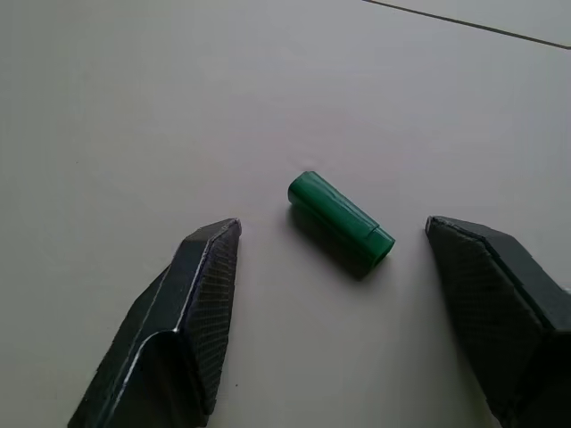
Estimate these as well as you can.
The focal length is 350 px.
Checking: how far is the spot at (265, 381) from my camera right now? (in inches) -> around 3.4 inches
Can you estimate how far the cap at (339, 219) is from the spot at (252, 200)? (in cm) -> around 3.2 centimetres
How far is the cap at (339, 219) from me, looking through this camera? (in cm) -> around 9.3 centimetres
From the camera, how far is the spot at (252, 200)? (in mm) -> around 112 millimetres
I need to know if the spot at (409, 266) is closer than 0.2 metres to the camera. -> yes
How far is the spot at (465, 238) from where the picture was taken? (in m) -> around 0.077 metres
